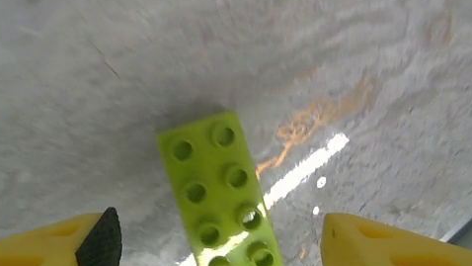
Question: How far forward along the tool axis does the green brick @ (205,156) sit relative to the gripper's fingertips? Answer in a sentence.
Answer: The approach-axis offset between the TCP and the green brick @ (205,156) is 4.9 cm.

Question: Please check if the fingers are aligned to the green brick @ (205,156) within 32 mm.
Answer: Yes

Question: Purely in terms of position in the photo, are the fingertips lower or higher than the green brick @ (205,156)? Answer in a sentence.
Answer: The fingertips are lower in the photo.

